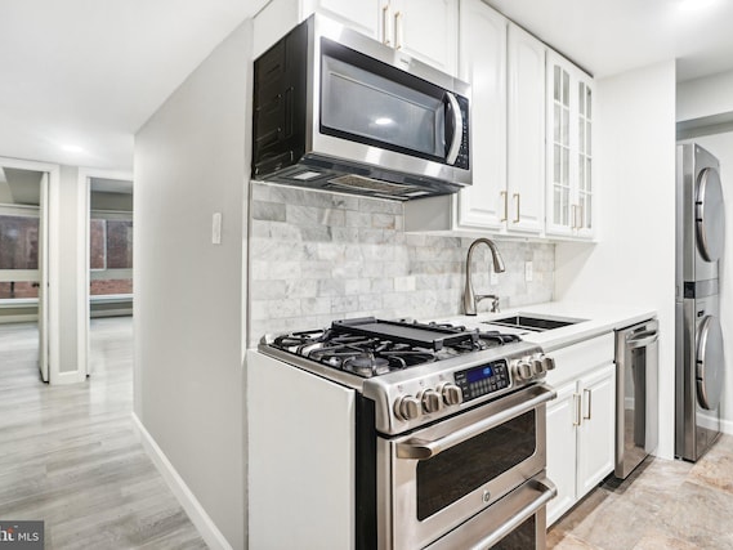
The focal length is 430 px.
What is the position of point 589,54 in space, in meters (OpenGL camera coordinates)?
(1.33, 1.31, -2.55)

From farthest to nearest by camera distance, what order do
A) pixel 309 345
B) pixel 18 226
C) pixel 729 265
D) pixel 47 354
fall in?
1. pixel 18 226
2. pixel 47 354
3. pixel 729 265
4. pixel 309 345

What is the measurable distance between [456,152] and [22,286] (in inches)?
373

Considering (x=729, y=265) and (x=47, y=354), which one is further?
(x=47, y=354)

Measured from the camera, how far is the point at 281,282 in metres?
1.67

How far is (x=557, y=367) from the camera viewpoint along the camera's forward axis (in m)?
1.79

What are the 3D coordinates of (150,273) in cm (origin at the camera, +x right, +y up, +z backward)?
(-139, 1, -277)

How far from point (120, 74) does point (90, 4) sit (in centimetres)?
61

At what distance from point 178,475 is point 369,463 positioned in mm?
1684

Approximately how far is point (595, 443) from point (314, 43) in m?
2.12

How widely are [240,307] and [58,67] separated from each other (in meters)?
1.67

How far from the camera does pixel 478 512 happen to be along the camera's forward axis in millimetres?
1291

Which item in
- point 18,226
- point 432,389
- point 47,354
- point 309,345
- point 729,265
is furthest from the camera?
point 18,226

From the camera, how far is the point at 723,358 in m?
2.93

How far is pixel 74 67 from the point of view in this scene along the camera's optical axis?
217 cm

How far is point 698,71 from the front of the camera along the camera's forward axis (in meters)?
2.77

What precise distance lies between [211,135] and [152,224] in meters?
1.07

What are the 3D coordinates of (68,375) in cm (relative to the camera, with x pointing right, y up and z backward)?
(-302, -102, -438)

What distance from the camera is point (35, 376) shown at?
464cm

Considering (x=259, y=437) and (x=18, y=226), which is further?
(x=18, y=226)

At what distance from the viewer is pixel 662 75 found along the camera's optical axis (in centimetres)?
265

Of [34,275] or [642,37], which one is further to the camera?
[34,275]

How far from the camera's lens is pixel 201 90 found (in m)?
2.07
